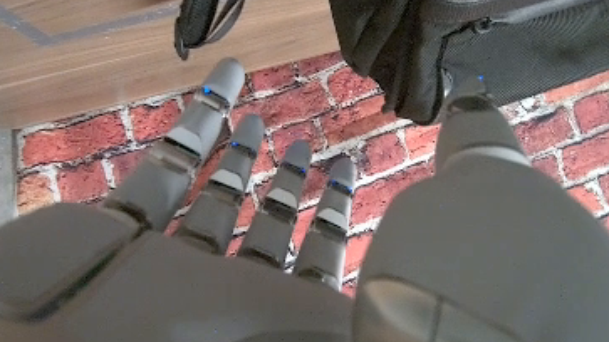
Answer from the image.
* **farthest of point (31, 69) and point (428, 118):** Point (31, 69).
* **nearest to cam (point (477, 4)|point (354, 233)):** Point (477, 4).
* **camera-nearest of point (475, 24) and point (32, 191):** Point (475, 24).
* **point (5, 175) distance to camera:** 63.0 centimetres.
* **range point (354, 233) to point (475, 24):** 47.8 centimetres.
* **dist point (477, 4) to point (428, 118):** 11.1 centimetres.
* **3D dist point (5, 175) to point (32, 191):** 4.6 centimetres.
